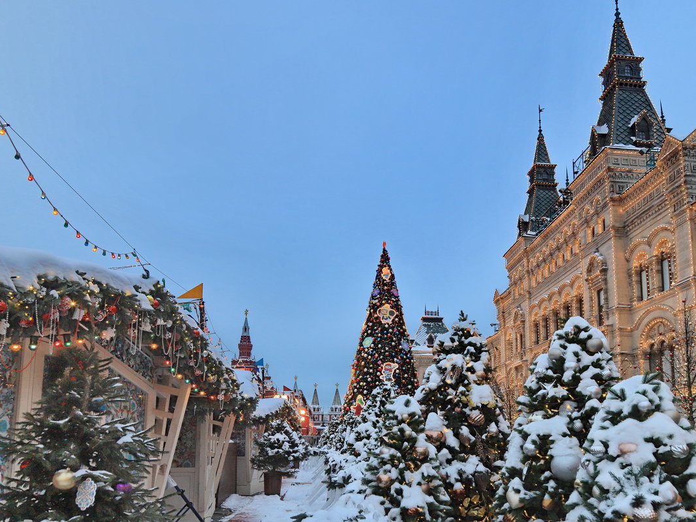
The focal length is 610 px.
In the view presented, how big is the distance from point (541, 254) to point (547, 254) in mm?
1281

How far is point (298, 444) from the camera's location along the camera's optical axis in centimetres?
2268

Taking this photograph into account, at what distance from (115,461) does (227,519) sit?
1069 centimetres

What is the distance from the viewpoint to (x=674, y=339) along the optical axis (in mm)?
23433

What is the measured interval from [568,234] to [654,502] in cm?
3216

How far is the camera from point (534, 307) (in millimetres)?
39529

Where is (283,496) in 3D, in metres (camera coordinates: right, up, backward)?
(-2.15, -7.83, -20.28)

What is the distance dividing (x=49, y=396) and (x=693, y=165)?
24536 mm

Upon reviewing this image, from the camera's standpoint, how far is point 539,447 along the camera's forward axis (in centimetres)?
490

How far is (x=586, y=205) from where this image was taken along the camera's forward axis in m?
31.2

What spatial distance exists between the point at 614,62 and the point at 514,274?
54.4 ft

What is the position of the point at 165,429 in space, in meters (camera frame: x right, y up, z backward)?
(-3.08, -2.84, -10.31)

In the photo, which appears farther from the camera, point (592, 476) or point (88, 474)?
point (88, 474)

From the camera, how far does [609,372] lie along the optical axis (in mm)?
5331

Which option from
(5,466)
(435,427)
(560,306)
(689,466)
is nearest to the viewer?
(689,466)

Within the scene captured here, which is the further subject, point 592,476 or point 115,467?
point 115,467

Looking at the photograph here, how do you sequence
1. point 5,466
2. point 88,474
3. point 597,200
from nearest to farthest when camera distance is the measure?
point 88,474 < point 5,466 < point 597,200

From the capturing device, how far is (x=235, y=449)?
2018 centimetres

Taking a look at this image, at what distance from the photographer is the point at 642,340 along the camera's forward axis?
25.9m

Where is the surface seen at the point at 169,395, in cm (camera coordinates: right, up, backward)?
(-297, -223, -1014)

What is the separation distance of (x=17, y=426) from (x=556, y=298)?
33095mm

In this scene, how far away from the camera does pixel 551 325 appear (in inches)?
1443

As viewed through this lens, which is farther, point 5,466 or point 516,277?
point 516,277
